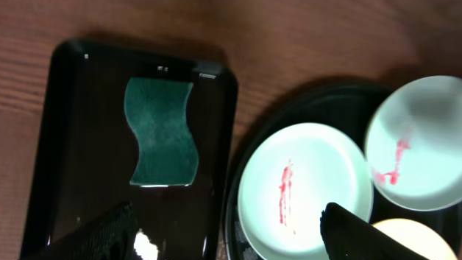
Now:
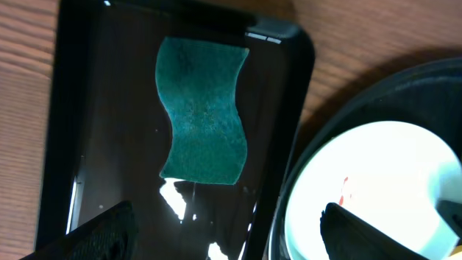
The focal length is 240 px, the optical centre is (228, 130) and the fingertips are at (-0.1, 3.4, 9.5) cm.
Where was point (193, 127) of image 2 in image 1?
[154, 142]
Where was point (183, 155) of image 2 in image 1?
[148, 164]
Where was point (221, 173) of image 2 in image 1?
[179, 176]
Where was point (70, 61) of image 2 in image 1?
[56, 99]
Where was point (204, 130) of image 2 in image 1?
[163, 144]
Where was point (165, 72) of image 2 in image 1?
[132, 102]
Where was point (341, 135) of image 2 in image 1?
[271, 136]
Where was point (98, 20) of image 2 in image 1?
[79, 68]
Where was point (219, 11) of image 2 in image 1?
[169, 58]
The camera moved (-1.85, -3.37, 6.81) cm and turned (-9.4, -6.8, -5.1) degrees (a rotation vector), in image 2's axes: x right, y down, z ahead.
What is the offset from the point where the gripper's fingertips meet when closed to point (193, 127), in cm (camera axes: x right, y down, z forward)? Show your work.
Same point in image 1: (154, 142)
Lens distortion: small
Corrected for the turn = (154, 142) rotated by (9.4, 6.8, 5.1) degrees = (185, 97)
Parallax in y = 97 − 127 = -30 px
Pixels from centre = 97 − 130 = -33 px
Depth = (focal length × move down − pixels from centre × move ahead) / parallax = (240 × (-3.37) − (-33) × 6.81) / (-30) = (-808.8 − (-224.73)) / (-30) = -584.07 / (-30) = 19.5 cm
Right of the camera = (x − centre x) × depth / focal length = (193 − 228) × 19.5 / 240 = -2.8 cm
Down from the camera = (y − centre y) × depth / focal length = (127 − 130) × 19.5 / 240 = -0.2 cm
Offset = (right, down, depth) − fingertips = (-2.8, -0.2, 19.5) − (-0.1, 3.4, 9.5) = (-2.7, -3.6, 10.0) cm
Between the fingers? no
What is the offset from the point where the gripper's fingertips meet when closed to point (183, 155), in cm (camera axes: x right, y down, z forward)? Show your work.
Same point in image 1: (148, 164)
Lens distortion: small
Corrected for the turn = (148, 164) rotated by (9.4, 6.8, 5.1) degrees = (178, 118)
Parallax in y = 118 − 155 = -37 px
Pixels from centre = 118 − 130 = -12 px
Depth = (focal length × move down − pixels from centre × move ahead) / parallax = (240 × (-3.37) − (-12) × 6.81) / (-37) = (-808.8 − (-81.72)) / (-37) = -727.08 / (-37) = 19.7 cm
Right of the camera = (x − centre x) × depth / focal length = (183 − 228) × 19.7 / 240 = -3.7 cm
Down from the camera = (y − centre y) × depth / focal length = (155 − 130) × 19.7 / 240 = 2.1 cm
Offset = (right, down, depth) − fingertips = (-3.7, 2.1, 19.7) − (-0.1, 3.4, 9.5) = (-3.6, -1.3, 10.2) cm
Between the fingers? no
